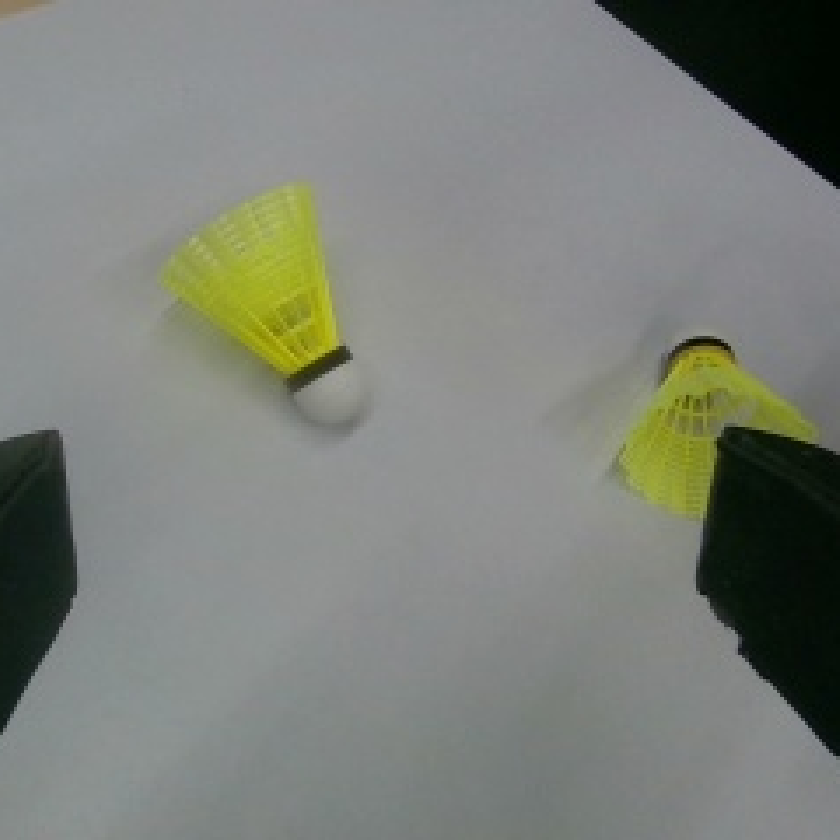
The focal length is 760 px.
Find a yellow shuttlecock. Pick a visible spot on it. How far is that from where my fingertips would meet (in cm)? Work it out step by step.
Where the fingertips would meet: at (381, 463), depth ~ 11.2 cm
Yellow shuttlecock: at (663, 453), depth ~ 30.9 cm
Forward = object depth - fingertip depth = 30.9 - 11.2 = 19.7 cm
Right of the fingertips ~ 13.4 cm
Down from the fingertips ~ 0.7 cm
Distance = sqrt(forward**2 + right**2 + down**2) = sqrt(19.7**2 + 13.4**2 + 0.7**2) = 23.8 cm
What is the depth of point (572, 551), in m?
0.283
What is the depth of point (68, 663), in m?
0.226
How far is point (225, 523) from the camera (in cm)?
25.8
